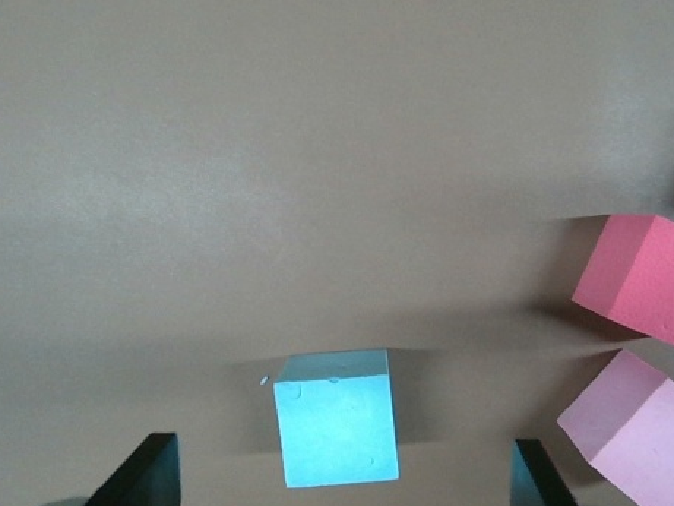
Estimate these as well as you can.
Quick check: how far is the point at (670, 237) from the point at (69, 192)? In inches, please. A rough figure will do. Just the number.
14

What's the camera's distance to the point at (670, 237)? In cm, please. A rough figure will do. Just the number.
28

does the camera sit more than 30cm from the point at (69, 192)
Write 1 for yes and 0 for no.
1

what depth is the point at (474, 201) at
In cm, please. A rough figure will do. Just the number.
35

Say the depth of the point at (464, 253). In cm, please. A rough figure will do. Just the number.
35

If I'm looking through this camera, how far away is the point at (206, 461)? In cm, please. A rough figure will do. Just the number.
37

